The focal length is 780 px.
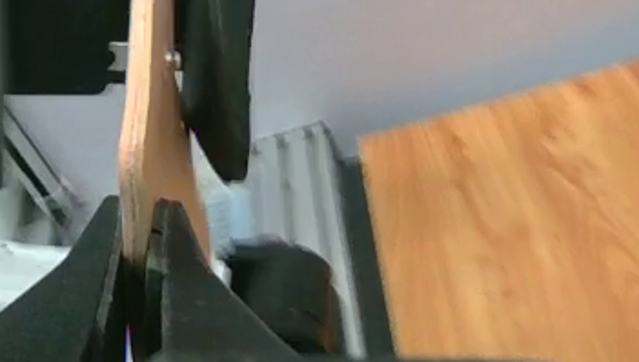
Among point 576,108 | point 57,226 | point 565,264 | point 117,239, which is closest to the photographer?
point 117,239

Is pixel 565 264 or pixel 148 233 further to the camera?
pixel 565 264

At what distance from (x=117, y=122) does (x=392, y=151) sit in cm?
27.3

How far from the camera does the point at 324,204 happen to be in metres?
0.729

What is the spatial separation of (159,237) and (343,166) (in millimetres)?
652

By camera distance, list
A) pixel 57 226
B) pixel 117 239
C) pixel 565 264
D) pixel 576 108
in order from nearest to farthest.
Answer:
pixel 117 239
pixel 565 264
pixel 576 108
pixel 57 226

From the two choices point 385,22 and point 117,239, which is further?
point 385,22

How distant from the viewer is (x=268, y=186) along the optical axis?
0.767 metres

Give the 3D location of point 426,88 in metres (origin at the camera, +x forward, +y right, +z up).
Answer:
(0.785, 0.101, 0.091)

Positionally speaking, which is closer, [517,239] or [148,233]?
[148,233]

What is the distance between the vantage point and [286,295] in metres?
0.486

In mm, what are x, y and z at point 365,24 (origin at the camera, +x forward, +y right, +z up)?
(732, 40, 145)

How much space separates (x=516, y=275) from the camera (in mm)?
619

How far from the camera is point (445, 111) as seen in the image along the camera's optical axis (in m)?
0.805

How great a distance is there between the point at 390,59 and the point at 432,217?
0.546 ft

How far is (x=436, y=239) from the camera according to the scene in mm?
665

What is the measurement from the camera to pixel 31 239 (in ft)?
2.652

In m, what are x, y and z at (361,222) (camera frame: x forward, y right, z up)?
(0.705, 0.033, -0.035)

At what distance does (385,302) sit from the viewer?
640 mm

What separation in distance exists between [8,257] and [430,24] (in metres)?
0.436

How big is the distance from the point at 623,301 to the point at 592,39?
0.279 m

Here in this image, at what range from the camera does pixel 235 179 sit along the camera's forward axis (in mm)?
192

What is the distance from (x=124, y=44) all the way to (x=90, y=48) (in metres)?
0.011
